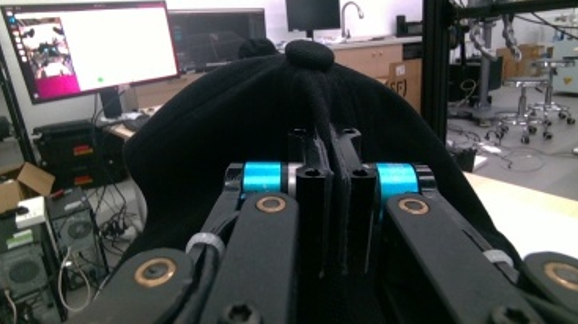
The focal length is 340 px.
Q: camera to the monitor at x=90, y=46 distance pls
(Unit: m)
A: The monitor at x=90, y=46 sits about 1.397 meters away.
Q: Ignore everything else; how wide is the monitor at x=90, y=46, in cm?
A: About 34.3 centimeters.
